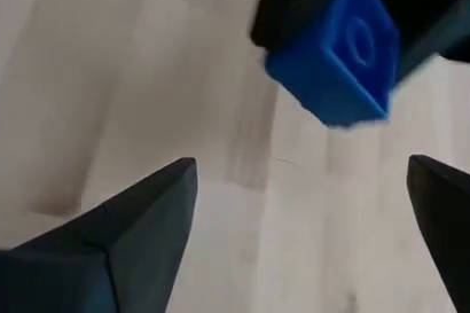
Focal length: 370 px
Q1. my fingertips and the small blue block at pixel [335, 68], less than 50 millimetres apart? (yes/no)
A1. yes

